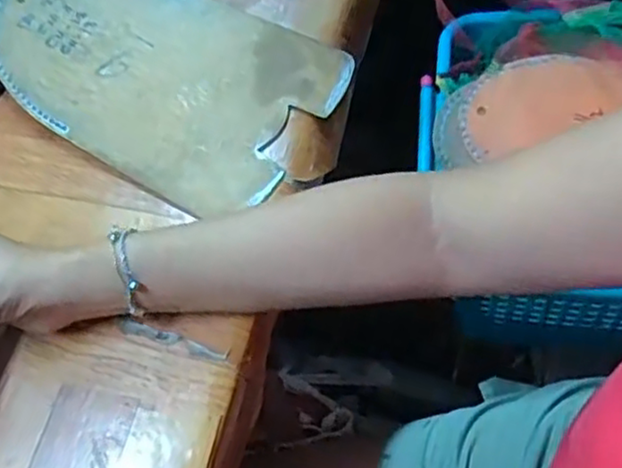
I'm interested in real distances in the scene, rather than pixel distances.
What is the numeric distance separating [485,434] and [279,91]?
30.4cm

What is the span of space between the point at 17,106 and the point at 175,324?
24.2 cm

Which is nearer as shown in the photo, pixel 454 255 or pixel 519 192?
pixel 519 192

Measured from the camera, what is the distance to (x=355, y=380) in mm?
633

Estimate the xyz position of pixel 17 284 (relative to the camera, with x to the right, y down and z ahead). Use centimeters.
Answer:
(-16.2, 2.8, 38.0)

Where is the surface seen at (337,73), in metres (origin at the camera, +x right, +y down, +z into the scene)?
(0.020, -0.122, 0.519)

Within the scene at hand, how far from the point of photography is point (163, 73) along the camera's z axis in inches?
20.70

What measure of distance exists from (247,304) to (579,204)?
0.195 m

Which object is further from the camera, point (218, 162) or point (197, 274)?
point (218, 162)

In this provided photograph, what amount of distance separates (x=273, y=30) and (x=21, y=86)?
200 millimetres

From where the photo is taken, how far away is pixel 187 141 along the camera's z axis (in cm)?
49.5

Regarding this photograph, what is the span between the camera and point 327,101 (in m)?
0.509

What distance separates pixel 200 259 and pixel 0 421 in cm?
15.2

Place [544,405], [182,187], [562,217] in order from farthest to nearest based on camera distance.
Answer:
1. [544,405]
2. [182,187]
3. [562,217]

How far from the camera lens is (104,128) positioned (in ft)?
1.645

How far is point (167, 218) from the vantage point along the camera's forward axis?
46.9 cm

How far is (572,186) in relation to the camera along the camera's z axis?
0.318 m

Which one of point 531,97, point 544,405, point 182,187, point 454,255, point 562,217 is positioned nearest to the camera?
point 562,217

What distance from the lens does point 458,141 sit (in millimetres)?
599

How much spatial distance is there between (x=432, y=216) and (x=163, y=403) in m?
0.189

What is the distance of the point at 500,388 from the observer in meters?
0.633

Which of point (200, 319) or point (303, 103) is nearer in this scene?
point (200, 319)

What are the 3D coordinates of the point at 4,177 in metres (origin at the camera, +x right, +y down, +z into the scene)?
(-0.227, -0.042, 0.508)
